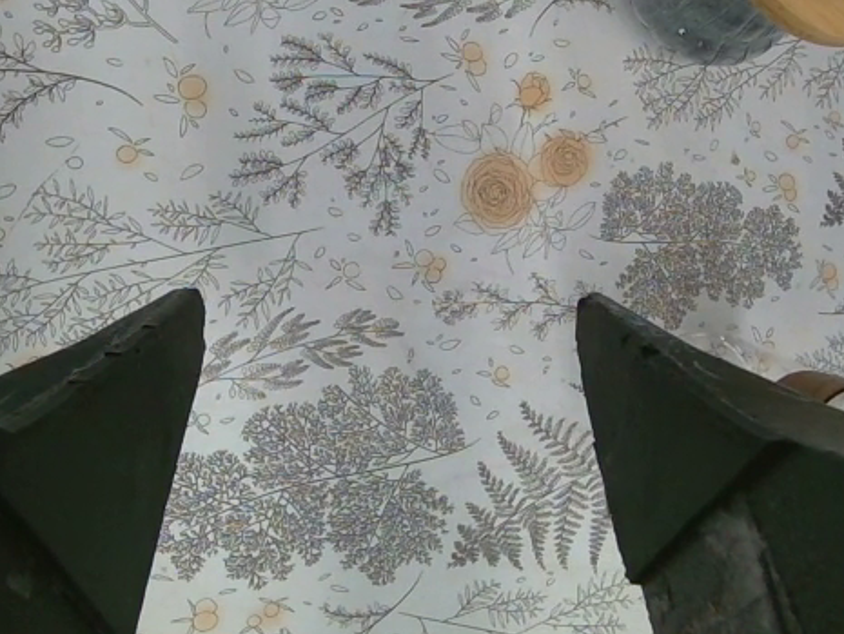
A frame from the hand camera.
- sideways move needed to align with the round wooden collar at column 830, row 2?
- right by 17.7 cm
- So how far away from us is the round wooden collar at column 830, row 2 in this picture?
- 28.4 cm
